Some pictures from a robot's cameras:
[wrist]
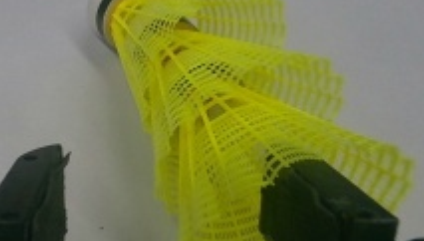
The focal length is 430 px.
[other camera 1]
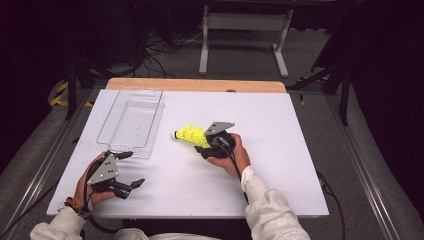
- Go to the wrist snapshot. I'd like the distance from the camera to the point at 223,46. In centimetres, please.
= 12.5
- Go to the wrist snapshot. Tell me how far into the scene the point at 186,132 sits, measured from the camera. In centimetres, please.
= 10.3
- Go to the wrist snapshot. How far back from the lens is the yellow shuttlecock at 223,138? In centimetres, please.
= 10.1
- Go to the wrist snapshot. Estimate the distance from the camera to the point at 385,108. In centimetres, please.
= 20.4
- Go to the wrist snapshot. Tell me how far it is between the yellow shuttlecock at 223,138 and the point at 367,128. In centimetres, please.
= 11.1
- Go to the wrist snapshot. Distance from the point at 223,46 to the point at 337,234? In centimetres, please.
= 6.6
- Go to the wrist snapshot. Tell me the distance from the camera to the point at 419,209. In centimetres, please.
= 17.5
